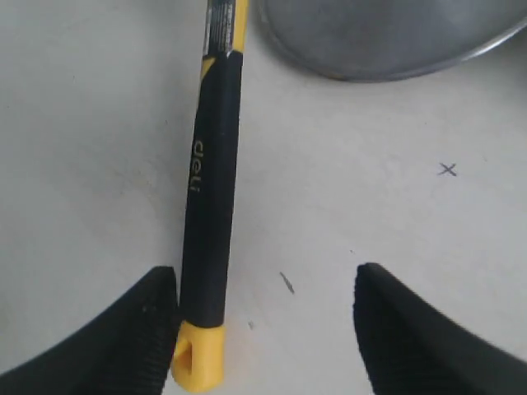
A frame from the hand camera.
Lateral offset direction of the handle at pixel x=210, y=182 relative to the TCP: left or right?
Left
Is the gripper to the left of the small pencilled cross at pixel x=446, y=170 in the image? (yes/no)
Yes
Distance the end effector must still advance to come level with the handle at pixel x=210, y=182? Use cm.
9.8 centimeters
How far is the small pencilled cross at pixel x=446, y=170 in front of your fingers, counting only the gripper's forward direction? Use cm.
9.9 centimeters
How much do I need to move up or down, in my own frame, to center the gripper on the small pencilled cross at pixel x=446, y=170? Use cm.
0.5 centimeters up
